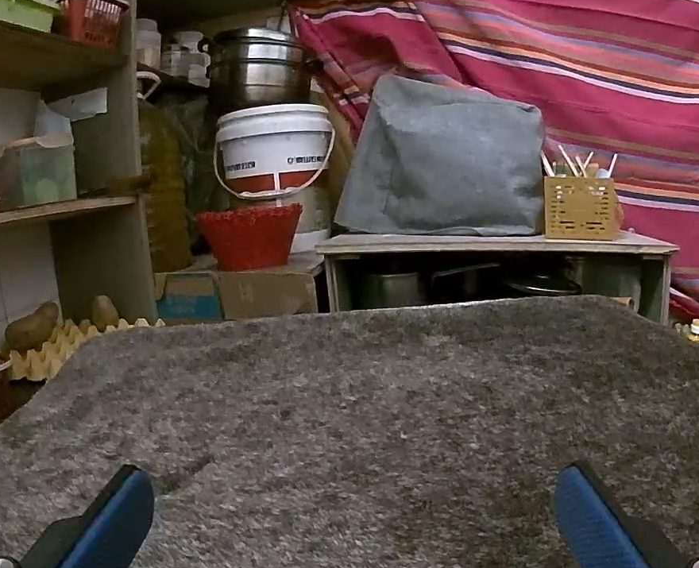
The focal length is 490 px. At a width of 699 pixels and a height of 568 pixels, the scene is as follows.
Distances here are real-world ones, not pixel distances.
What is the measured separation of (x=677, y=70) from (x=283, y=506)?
1.559m

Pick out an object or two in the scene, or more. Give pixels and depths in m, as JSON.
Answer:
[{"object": "shaggy grey-brown rug", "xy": [352, 462], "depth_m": 0.305}]

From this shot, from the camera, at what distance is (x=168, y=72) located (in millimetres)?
1232

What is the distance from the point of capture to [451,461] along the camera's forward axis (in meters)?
0.297

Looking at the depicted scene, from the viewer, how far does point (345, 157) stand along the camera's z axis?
4.267 ft

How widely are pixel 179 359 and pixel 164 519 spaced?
0.281m

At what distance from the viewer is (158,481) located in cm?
28.9

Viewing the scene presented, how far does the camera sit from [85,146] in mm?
904

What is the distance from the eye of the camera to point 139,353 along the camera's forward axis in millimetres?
539

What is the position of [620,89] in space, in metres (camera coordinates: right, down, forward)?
(0.766, -0.575, 1.174)

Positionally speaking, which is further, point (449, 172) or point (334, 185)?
point (334, 185)

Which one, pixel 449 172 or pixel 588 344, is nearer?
pixel 588 344

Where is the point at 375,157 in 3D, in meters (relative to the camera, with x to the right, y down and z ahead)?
(0.061, -0.303, 1.151)

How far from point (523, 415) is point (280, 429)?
18.5 cm

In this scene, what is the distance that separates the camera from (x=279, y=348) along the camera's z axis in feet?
1.758

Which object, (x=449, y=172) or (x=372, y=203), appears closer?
(x=449, y=172)

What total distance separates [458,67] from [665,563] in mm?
1392

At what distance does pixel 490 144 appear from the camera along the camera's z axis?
1002 millimetres
